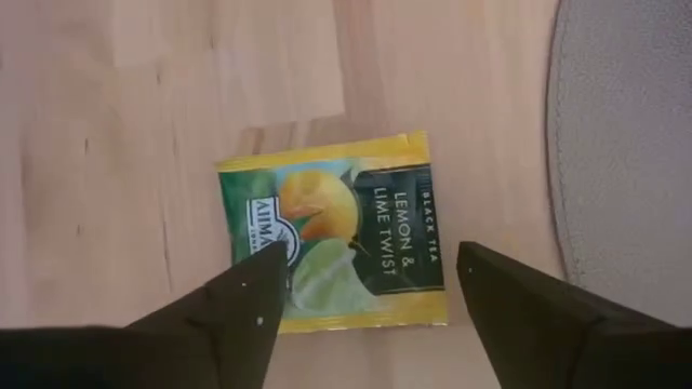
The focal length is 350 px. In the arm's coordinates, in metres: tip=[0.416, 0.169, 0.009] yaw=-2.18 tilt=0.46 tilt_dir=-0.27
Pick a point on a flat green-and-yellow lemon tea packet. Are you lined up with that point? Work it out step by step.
Flat green-and-yellow lemon tea packet: at (330, 229)
Where the gripper would land: (379, 254)
Offset right in the picture ~ -0.017 m
Offset up in the picture ~ 0.008 m
Picture right, in the arm's axes = (cos(yaw), sin(yaw)) = (cos(-2.18), sin(-2.18)) = (-0.572, -0.820)
Picture up, in the arm's axes = (-sin(yaw), cos(yaw)) = (0.820, -0.572)
Move = offset right * picture right + offset up * picture up = -0.017 * (-0.572, -0.820) + 0.008 * (0.820, -0.572) = (0.016, 0.009) m
Goal = tip + move = (0.416, 0.169) + (0.016, 0.009) = (0.432, 0.178) m
Distance to move = sqrt(0.016**2 + 0.009**2) = 0.018 m
Lined up (within 0.02 m)? 0.018 < 0.02, so yes
